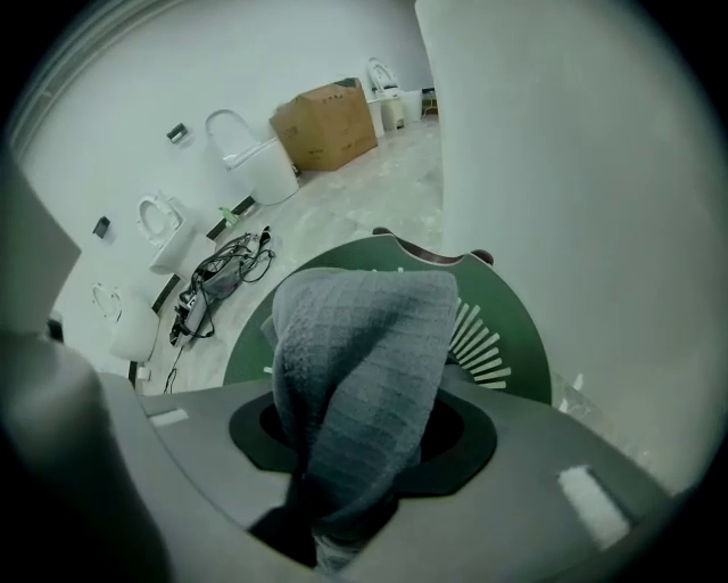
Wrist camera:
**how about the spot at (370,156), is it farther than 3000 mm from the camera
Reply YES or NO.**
NO.

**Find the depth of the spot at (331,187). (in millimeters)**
Depth: 1065 mm.

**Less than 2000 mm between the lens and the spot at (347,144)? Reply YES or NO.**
YES.

